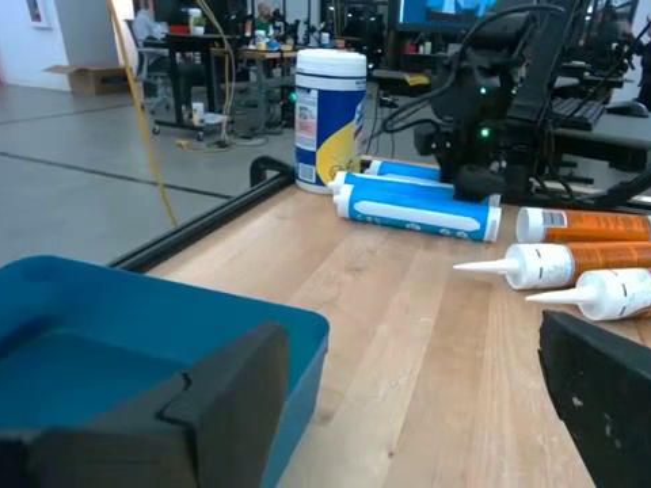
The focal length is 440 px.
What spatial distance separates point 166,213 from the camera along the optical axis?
2.834 m

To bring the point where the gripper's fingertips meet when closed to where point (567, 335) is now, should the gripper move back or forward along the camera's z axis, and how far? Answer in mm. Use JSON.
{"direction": "back", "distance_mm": 22}

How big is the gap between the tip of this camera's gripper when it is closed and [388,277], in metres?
0.374

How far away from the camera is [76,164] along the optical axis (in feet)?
11.846

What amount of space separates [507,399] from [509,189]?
47.1cm

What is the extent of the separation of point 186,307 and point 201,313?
1.2 centimetres

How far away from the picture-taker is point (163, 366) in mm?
346

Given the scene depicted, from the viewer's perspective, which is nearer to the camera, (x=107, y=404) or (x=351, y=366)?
(x=107, y=404)

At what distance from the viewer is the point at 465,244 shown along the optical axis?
55.7 centimetres

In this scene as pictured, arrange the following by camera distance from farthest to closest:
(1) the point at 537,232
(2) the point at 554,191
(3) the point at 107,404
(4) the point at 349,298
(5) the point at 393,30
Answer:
(5) the point at 393,30
(2) the point at 554,191
(1) the point at 537,232
(4) the point at 349,298
(3) the point at 107,404

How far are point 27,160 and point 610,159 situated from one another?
4.071m

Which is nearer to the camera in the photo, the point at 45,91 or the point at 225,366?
the point at 225,366

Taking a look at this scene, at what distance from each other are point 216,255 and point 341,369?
234 millimetres

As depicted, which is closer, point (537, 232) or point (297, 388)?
point (297, 388)

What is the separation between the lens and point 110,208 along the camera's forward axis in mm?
2869

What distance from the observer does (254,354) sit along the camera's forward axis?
0.272 feet

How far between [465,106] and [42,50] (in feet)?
22.205

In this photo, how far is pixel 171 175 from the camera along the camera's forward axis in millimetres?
3493

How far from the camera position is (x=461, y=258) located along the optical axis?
521 millimetres

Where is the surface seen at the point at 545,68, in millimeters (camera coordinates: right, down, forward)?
(336, -269, 639)

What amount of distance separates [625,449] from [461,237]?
1.712 ft

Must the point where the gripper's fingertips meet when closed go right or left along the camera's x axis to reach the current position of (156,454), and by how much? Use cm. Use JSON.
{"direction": "left", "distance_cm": 4.1}

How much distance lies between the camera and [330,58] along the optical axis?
2.085 feet

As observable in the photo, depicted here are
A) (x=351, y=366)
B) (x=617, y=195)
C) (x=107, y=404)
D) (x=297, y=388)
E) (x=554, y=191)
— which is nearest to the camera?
(x=297, y=388)

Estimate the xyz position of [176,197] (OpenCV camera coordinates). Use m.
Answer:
(-0.993, -0.316, 3.087)

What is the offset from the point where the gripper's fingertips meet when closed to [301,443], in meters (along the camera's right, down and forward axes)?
(-0.036, 0.109, 0.177)

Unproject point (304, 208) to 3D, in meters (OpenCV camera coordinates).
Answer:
(-0.029, -0.053, 0.656)
